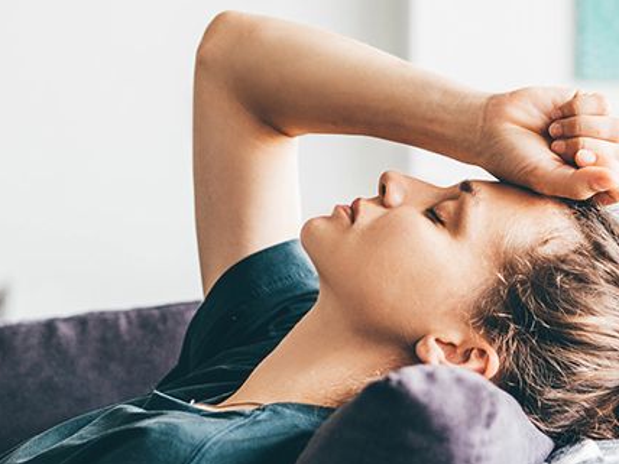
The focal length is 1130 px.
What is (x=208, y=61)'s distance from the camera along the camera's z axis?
152 centimetres

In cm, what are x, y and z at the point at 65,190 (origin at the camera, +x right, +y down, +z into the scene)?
(-68, -12, 316)

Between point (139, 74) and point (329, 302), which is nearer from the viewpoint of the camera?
point (329, 302)

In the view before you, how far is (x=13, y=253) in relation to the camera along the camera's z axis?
10.4 feet

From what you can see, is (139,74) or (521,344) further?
(139,74)

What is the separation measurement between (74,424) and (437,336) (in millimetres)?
378

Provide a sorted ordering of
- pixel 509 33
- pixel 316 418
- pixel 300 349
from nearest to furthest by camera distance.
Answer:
pixel 316 418
pixel 300 349
pixel 509 33

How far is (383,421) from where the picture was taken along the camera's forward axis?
70 cm

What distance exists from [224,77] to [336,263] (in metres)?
0.42

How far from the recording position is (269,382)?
1151 millimetres

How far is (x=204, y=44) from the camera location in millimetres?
1538

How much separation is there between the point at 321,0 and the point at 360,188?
53 cm

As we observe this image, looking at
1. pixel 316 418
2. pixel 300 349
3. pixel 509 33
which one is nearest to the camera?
pixel 316 418

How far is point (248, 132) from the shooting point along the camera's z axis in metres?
1.46

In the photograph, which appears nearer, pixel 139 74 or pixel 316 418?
pixel 316 418

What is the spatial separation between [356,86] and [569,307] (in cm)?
38

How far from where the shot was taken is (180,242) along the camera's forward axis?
317 cm

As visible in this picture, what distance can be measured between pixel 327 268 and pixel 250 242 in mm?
259

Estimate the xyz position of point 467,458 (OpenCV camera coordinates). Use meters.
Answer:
(0.10, 0.14, 0.69)

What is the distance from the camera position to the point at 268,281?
4.49 feet

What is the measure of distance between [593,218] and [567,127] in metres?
0.12

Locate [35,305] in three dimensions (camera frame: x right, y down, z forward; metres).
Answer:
(-0.78, 0.21, 3.19)

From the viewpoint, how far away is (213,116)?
149cm
